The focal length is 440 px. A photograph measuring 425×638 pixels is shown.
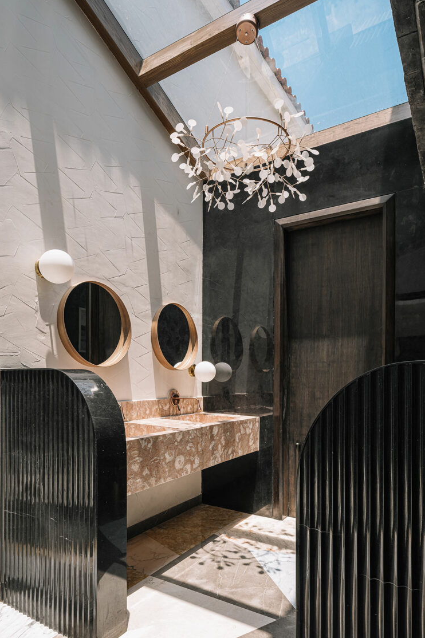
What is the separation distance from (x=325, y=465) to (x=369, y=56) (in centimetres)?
256

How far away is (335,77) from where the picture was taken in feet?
9.49

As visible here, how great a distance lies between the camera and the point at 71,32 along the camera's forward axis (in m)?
2.71

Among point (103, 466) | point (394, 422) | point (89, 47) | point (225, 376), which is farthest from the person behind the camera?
point (225, 376)

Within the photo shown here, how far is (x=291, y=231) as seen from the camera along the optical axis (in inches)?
139

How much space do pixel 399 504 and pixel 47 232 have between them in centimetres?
221

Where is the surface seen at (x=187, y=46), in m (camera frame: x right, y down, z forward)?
(-0.17, -1.86, 2.94)

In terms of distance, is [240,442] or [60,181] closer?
[60,181]

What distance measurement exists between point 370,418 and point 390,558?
1.33 ft

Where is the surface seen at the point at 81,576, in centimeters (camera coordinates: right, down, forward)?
(-55, 107, 183)

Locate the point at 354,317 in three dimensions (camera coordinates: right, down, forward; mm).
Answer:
(1049, -12, 3211)

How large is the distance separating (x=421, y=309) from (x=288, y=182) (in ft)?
4.65

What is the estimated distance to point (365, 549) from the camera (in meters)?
1.33

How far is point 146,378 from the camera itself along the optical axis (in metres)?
3.23

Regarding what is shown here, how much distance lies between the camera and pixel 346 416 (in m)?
1.36

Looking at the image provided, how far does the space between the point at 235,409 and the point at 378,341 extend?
1.27 metres

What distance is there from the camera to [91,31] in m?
2.86

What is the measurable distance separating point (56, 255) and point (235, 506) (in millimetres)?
2469

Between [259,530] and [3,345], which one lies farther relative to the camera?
[259,530]

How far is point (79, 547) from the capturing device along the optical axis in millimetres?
1839

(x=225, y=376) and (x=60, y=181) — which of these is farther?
(x=225, y=376)

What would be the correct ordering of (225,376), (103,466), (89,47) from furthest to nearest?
(225,376), (89,47), (103,466)

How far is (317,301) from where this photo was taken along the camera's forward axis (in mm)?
3402
